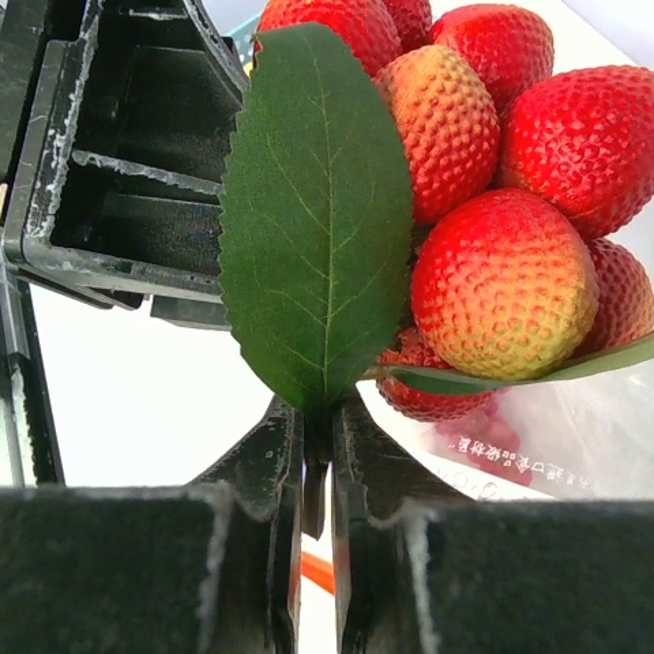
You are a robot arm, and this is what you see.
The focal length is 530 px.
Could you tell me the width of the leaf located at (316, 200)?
Roughly 3.6 centimetres.

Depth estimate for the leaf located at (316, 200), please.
9.7 centimetres from the camera.

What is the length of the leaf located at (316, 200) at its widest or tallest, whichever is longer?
7.3 centimetres, roughly.

